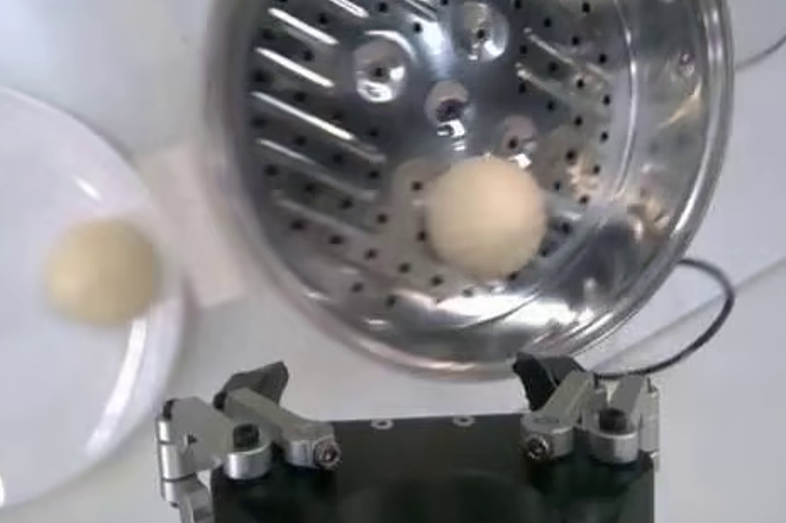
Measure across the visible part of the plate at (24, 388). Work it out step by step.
True span ≈ 33.2 cm
Edge pixels: (6, 90), (6, 505)
Apparent span = 505 - 90 = 415 px
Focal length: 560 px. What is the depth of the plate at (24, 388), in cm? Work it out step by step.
Distance from the camera = focal length × true span / apparent span = 560 × 33.2 / 415 = 44.8 cm
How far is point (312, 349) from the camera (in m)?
0.519
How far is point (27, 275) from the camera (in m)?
0.428
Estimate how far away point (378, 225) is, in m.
0.351
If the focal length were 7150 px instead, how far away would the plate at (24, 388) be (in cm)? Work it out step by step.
Distance from the camera = focal length × true span / apparent span = 7150 × 33.2 / 415 = 572.0 cm
